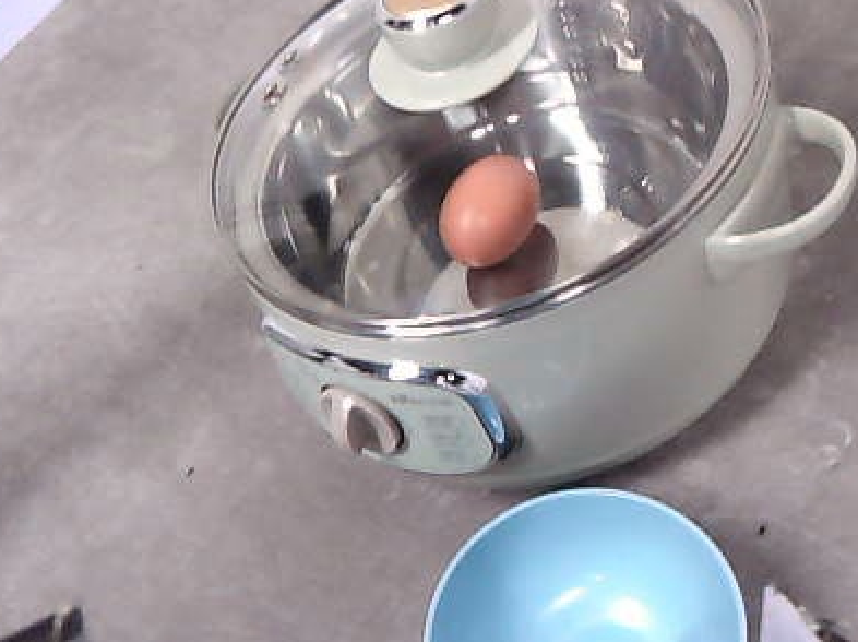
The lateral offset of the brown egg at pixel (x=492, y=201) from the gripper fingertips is 25 mm right.
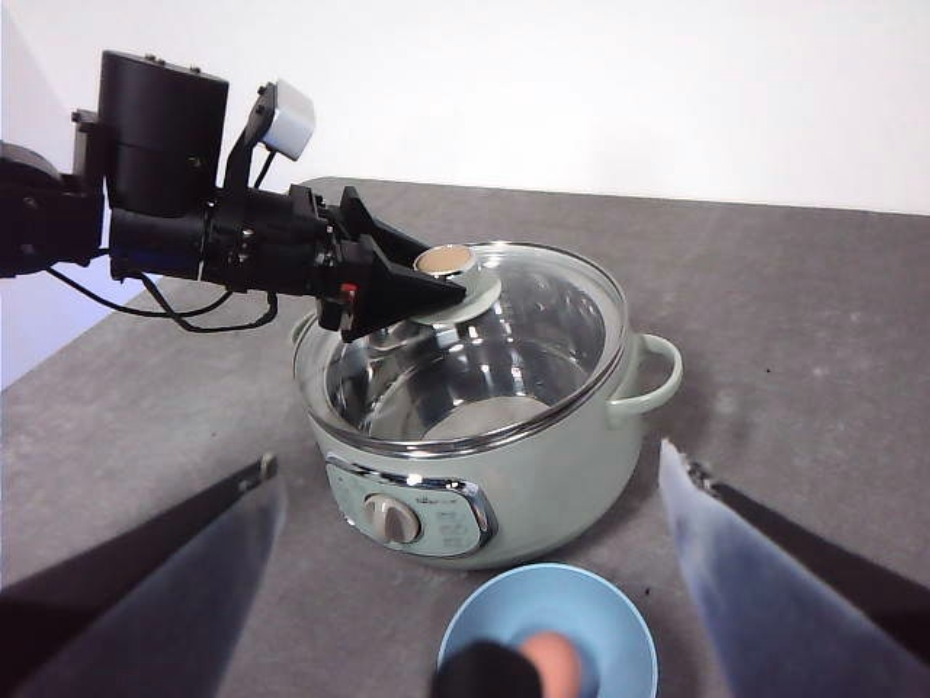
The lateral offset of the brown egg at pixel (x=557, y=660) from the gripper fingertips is 46 mm right.
